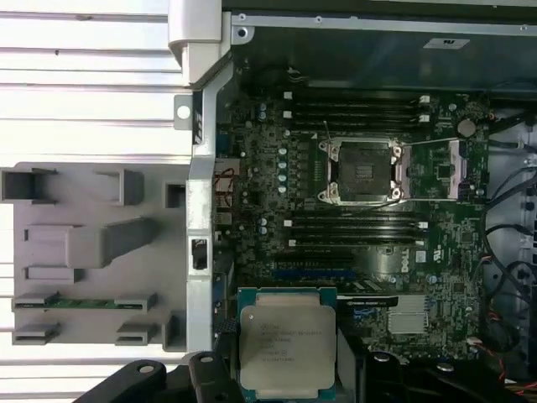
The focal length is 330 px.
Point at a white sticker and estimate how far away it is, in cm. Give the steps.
Position in the image: (451, 44)
Edge pixels: (427, 43), (465, 44)
Span in pixels = √((465 − 427)² + (44 − 43)²) = 38 px
Physical span ≈ 3.0 cm
Distance = focal length × physical span ÷ span in pixels = 330 × 3.0 ÷ 38 = 26.1 cm
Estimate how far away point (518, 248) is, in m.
0.40
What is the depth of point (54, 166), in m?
0.37
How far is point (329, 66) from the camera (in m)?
0.31
